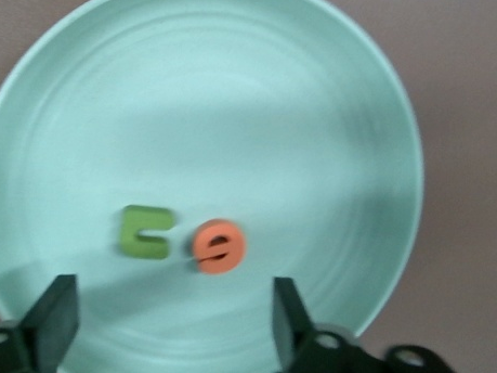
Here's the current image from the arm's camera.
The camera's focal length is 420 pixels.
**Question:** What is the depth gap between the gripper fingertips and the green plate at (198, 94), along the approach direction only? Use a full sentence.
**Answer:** Only counting the approach direction, the green plate at (198, 94) is forward of the fingertip plane by 1.5 in.

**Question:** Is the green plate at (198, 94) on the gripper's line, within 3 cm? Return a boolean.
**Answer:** false

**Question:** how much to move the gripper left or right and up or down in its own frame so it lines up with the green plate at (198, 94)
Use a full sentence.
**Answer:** Aligning the claw with the green plate at (198, 94) in the gripper frame takes 0.3 in to the right and 3.1 in up.

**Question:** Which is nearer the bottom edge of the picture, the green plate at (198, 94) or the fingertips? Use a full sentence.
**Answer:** The fingertips are closer to the bottom edge than the green plate at (198, 94).

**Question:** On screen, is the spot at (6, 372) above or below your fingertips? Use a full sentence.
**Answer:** In the photo, the spot at (6, 372) is below the fingertips.

